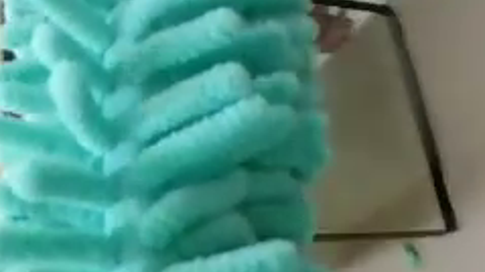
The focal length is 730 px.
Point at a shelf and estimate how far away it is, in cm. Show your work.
Pixel: (382, 147)
Edge pixels: (377, 4), (387, 238)
Size in pixels = sqrt((387 - 377)**2 + (238 - 4)**2) = 234 px
True size ~ 20.6 cm
Depth = focal length * true size / size in pixels = 730 * 20.6 / 234 = 64.3 cm
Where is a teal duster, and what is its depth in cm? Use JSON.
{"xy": [155, 167], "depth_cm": 11.8}
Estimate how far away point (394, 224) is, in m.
0.595
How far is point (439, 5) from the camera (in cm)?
54.5
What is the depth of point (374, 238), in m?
0.610
